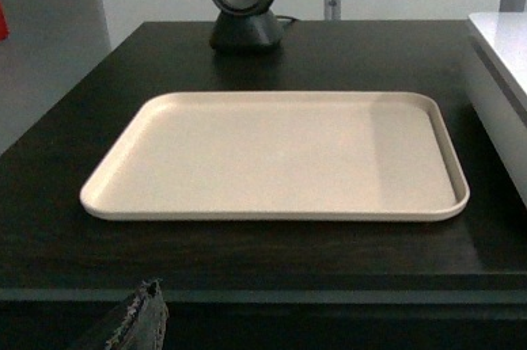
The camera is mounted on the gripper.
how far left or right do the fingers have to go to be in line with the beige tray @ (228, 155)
10.2cm to the left.
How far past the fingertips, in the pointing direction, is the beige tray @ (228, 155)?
35.6cm.
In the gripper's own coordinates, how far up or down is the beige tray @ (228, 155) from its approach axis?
17.1cm down.
